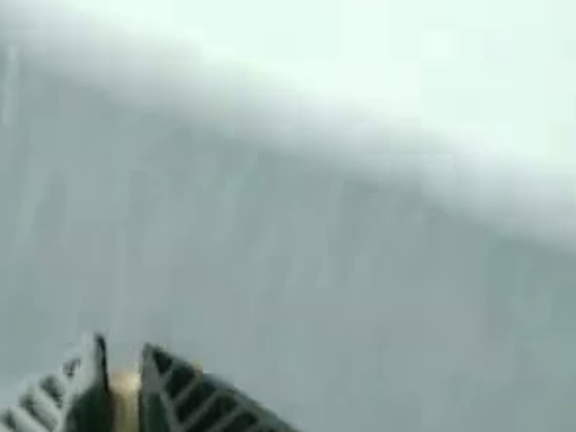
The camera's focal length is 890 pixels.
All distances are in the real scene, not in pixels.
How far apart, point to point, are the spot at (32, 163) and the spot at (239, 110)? Roughly 11.6cm
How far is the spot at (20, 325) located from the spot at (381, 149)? Roughly 21.1cm
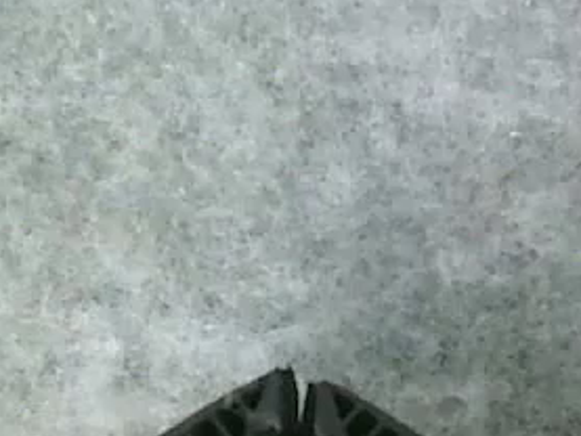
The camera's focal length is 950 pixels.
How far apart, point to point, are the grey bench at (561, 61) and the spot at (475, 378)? Roughly 4.9cm
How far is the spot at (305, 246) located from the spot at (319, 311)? Roughly 1.0cm
